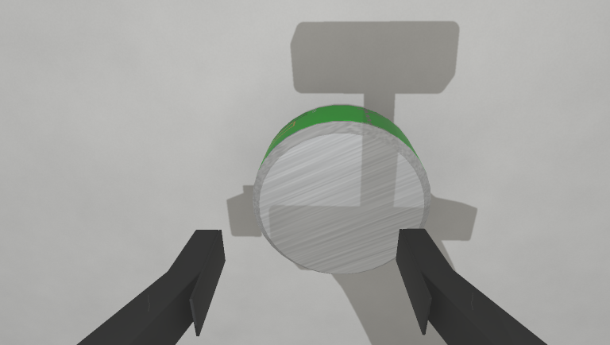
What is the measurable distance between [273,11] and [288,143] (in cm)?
6.2

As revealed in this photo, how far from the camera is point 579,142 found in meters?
0.174

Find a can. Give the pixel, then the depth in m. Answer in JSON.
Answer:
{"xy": [340, 190], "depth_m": 0.156}

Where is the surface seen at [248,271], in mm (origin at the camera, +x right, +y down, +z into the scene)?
(-37, 65, 227)

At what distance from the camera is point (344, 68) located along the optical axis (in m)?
0.166

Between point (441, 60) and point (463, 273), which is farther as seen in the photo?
point (463, 273)

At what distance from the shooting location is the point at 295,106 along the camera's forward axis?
0.576 ft

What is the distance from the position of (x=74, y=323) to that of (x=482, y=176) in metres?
0.302

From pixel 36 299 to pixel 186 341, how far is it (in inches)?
4.34

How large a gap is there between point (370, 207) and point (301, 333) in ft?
0.460

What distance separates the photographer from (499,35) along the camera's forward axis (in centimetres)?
15.4

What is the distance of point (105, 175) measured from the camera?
0.661 feet

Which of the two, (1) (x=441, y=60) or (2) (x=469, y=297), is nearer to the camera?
(2) (x=469, y=297)

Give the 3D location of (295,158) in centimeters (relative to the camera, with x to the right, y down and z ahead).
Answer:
(-0.4, -0.6, 15.0)

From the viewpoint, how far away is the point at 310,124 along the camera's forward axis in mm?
150

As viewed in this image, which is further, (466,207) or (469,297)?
(466,207)

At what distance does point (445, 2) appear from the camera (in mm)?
150

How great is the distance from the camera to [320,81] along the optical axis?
16.9 cm
